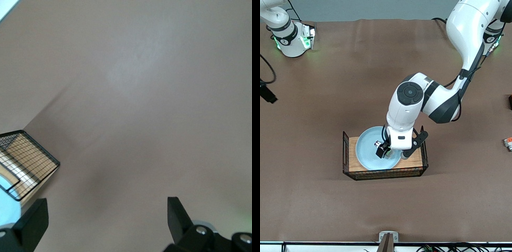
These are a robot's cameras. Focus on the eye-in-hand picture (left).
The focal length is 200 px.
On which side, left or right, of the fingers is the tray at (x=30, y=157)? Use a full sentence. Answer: Compared with the jaws, the tray at (x=30, y=157) is off to the left.
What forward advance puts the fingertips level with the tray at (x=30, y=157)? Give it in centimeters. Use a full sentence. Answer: Depth-wise, along the approach, the tray at (x=30, y=157) lies in front of the fingers by 36.1 cm.
